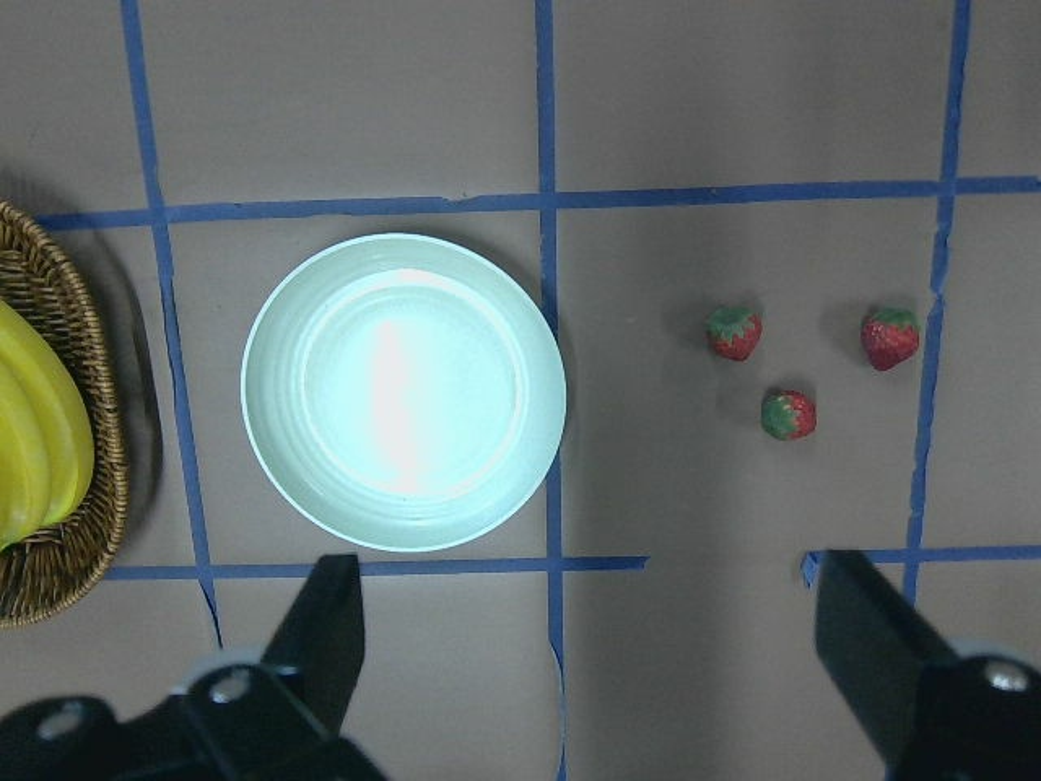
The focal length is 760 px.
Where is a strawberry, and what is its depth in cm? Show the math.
Location: (887, 332)
Endpoints: (878, 311), (902, 359)
Size in pixels = √((902 − 878)² + (359 − 311)²) = 54 px
True size ≈ 3.1 cm
Distance from the camera = focal length × true size / size in pixels = 760 × 3.1 / 54 = 43.6 cm
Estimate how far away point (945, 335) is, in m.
0.47
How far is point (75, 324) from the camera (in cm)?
46.7
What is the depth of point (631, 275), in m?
0.46
